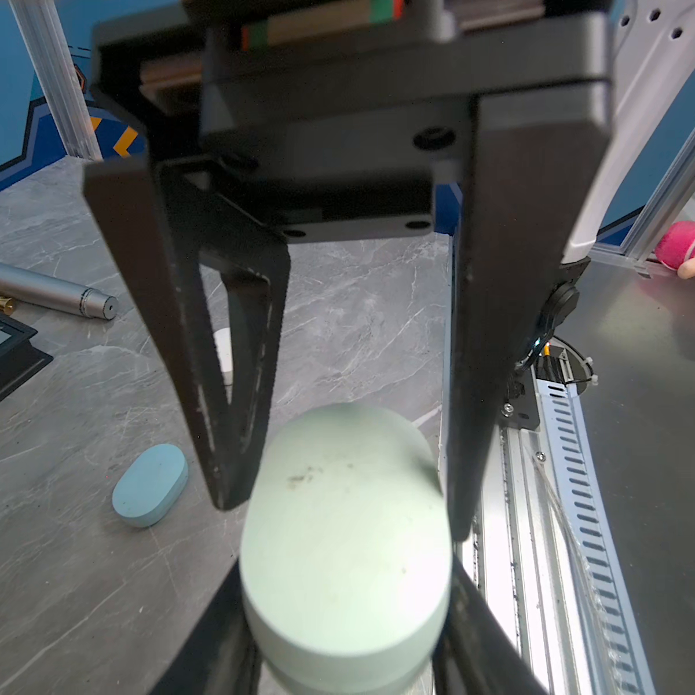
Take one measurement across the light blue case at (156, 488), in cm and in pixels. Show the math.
Real size ~ 4.5 cm
Edge pixels: (129, 467), (175, 502)
Size in the image = sqrt((175 - 129)**2 + (502 - 467)**2) = 58 px
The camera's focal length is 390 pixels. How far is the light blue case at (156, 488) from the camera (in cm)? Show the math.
Depth = focal length * real size / size in the image = 390 * 4.5 / 58 = 30.3 cm
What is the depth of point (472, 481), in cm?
7.8
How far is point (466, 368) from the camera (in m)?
0.07
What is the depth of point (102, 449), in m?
0.34
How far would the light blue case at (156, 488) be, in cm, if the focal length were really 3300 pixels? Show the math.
Depth = focal length * real size / size in the image = 3300 * 4.5 / 58 = 256.0 cm
